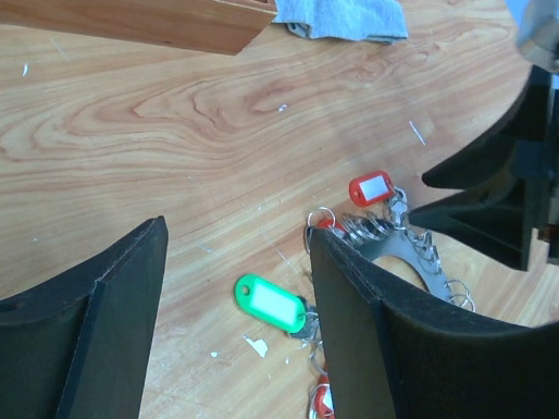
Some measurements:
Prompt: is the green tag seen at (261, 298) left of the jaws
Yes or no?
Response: no

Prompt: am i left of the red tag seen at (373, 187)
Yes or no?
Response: yes

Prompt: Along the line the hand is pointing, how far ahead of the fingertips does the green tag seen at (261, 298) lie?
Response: 2.2 cm

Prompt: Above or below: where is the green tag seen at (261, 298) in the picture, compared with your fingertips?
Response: below

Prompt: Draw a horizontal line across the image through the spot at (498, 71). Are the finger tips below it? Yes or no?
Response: yes

